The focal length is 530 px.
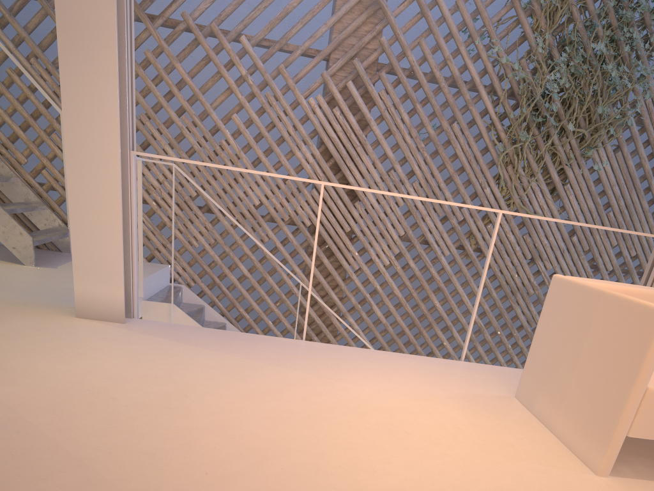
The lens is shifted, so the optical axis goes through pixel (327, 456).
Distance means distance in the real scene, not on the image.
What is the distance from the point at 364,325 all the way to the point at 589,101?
2.28m

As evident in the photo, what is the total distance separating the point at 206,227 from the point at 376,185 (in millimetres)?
962

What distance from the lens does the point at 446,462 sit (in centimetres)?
106

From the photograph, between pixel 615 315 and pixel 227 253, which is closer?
pixel 615 315

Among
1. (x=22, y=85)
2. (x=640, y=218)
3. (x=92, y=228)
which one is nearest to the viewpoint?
(x=92, y=228)

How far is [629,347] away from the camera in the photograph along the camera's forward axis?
1050 mm

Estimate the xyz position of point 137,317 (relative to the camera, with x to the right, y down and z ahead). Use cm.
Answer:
(-65, -48, 179)

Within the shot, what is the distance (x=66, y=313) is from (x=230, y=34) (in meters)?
1.81

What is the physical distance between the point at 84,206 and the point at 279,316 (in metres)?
1.63

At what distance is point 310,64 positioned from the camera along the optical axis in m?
2.61

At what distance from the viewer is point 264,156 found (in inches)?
107

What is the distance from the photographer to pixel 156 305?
2.43m

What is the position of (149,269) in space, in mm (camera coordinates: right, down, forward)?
(-894, -945, 2651)

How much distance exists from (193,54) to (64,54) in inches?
120

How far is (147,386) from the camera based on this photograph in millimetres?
1208

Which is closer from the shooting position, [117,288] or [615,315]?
[615,315]

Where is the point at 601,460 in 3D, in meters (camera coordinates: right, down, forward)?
(0.58, 0.01, 1.10)

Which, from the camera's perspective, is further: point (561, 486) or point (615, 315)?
point (615, 315)

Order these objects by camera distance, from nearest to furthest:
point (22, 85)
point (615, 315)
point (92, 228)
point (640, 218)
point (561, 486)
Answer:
point (561, 486) < point (615, 315) < point (92, 228) < point (22, 85) < point (640, 218)

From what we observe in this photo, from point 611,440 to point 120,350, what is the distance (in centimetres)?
122

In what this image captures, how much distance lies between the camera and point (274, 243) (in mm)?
2901

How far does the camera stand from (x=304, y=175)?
4.14 meters

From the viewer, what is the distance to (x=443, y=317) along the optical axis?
3.23 meters
